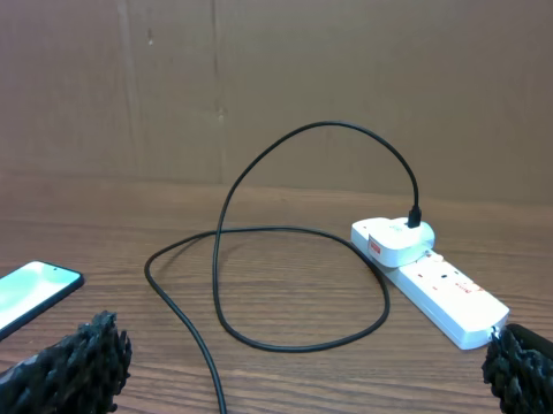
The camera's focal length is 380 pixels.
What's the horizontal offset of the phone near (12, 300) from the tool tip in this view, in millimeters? Something like 289 mm to the left.
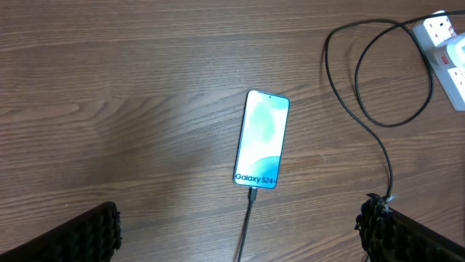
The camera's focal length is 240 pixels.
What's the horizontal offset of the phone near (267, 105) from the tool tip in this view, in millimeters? Something like 57 mm to the right.
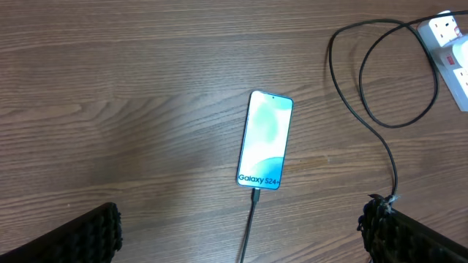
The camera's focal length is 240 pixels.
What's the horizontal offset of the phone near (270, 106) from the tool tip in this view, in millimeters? Something like 61 mm to the right.
